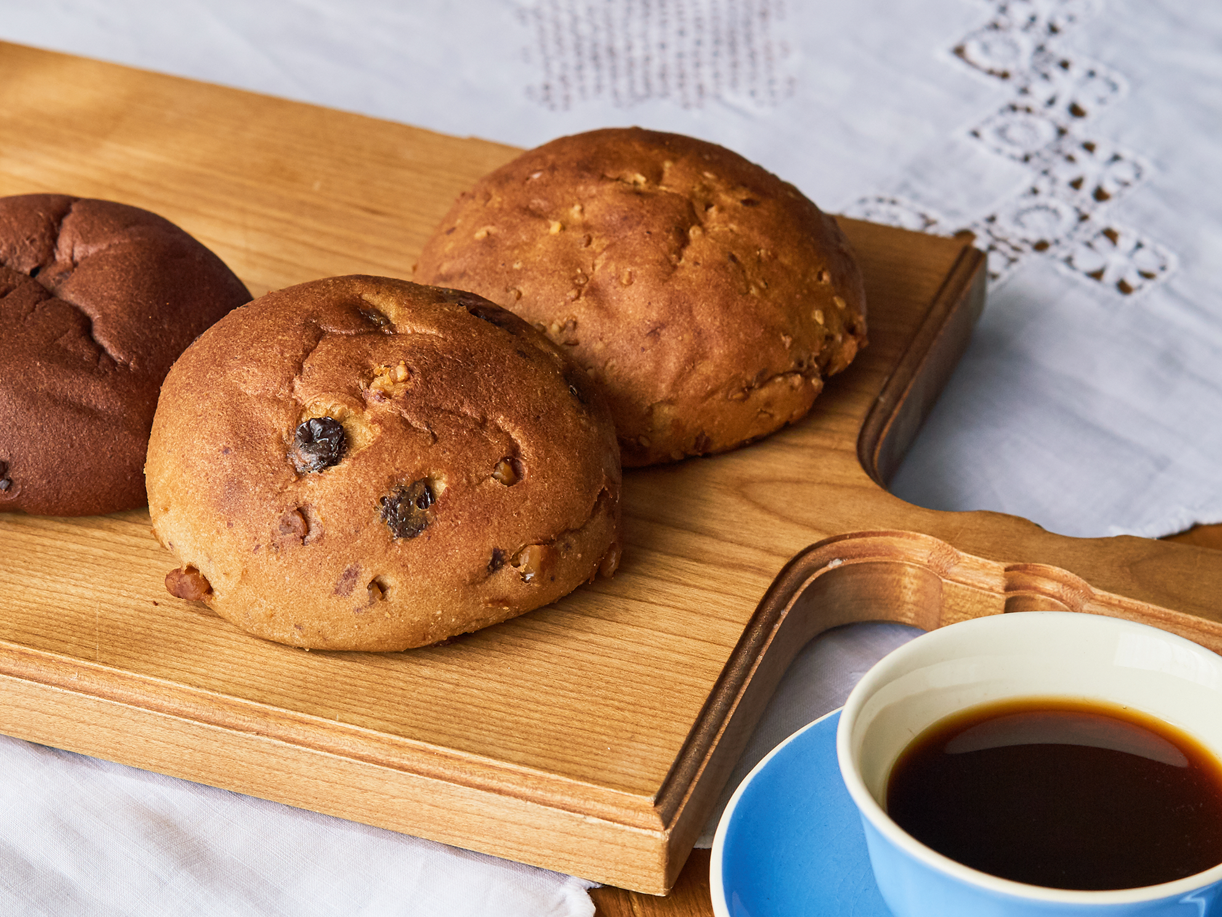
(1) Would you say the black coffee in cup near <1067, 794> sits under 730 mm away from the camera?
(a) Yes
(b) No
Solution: (a) Yes
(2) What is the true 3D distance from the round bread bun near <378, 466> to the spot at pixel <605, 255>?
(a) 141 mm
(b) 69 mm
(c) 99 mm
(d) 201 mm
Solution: (c) 99 mm
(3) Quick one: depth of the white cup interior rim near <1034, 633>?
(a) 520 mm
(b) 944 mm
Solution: (a) 520 mm
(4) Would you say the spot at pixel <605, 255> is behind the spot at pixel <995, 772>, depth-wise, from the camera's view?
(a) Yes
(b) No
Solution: (a) Yes
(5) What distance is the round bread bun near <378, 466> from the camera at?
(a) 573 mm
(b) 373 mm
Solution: (a) 573 mm
